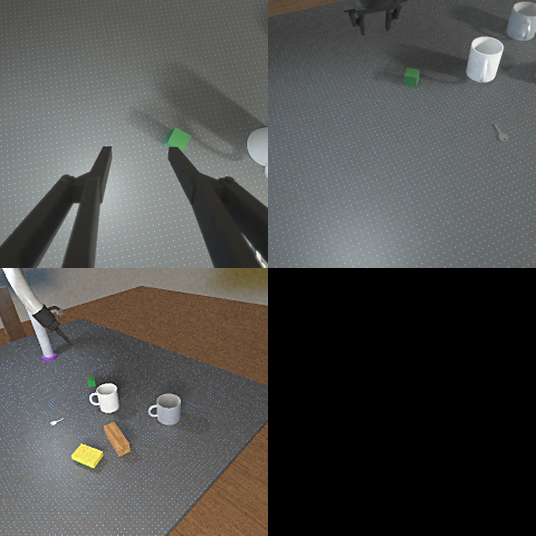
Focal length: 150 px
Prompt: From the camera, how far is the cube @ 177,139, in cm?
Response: 30.3

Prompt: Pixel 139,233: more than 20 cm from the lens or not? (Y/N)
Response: Y.

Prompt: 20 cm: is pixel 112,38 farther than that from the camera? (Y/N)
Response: Y.

